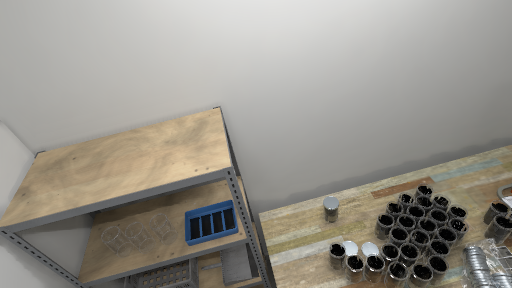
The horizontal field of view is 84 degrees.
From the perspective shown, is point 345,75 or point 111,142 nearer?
point 111,142

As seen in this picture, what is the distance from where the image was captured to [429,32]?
1350 millimetres

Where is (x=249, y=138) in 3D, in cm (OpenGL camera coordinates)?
(-3.5, 3.0, -154.3)

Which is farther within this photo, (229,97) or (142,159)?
(229,97)

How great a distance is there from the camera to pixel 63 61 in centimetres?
110.7

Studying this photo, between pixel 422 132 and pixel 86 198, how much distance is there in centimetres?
185.8

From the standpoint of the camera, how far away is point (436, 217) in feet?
4.995

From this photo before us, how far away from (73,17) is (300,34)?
873 mm

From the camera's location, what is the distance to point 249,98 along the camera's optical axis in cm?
138.3

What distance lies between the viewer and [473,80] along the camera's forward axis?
160.1cm

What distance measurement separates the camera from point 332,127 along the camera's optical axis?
1.614 m

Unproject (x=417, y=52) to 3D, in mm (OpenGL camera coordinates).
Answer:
(800, 453, -1408)

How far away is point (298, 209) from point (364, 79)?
0.899 meters

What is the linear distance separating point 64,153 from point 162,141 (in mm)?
468

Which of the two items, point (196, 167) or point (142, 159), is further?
point (142, 159)

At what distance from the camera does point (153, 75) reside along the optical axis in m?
1.214

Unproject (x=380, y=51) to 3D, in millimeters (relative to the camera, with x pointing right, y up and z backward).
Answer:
(597, 443, -1362)

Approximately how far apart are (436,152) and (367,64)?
100.2cm

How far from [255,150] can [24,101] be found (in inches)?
42.10

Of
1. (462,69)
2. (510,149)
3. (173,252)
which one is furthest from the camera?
(510,149)

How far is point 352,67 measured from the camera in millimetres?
1388

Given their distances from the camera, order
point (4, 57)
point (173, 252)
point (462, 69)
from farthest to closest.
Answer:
point (462, 69), point (173, 252), point (4, 57)

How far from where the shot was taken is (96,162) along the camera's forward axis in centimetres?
120.3
